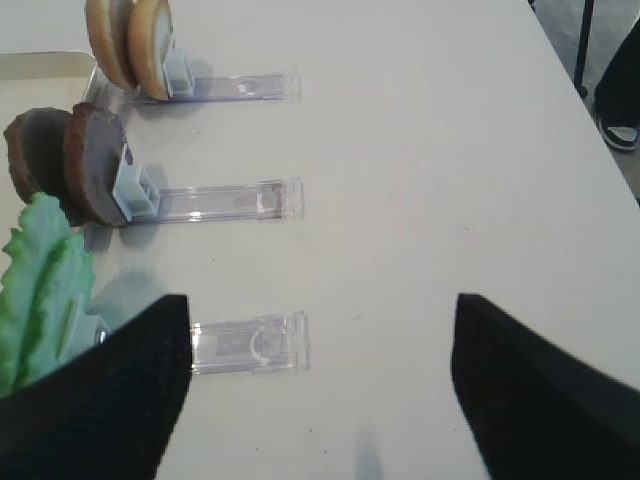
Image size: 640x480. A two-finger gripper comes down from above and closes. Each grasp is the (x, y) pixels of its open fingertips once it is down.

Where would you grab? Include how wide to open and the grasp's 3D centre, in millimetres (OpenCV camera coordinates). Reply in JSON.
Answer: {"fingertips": [[58, 152], [134, 154]], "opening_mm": 55, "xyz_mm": [-162, -51, 351]}

